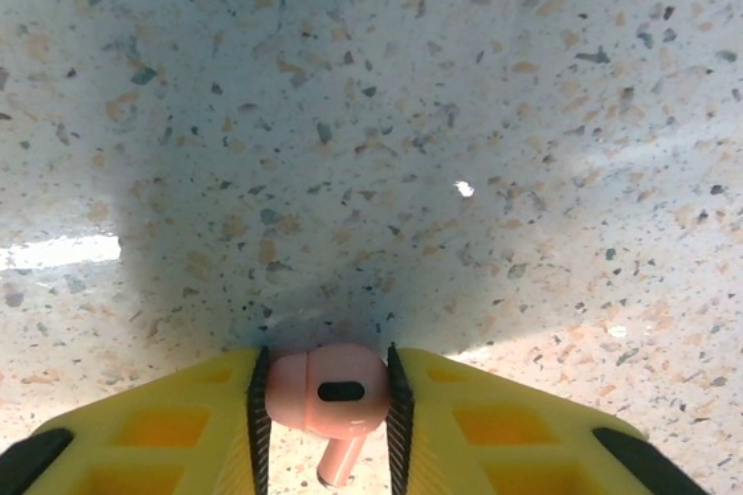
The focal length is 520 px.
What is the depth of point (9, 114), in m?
0.069
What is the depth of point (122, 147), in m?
0.073
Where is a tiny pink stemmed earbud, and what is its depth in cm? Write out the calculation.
Position in the image: (326, 392)
Edge pixels: (300, 429), (385, 364)
Size in the image = √((385 - 300)² + (429 - 364)²) = 107 px
Physical size ≈ 1.8 cm
Depth = focal length × physical size / size in the image = 520 × 1.8 / 107 = 8.7 cm
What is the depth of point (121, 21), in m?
0.066
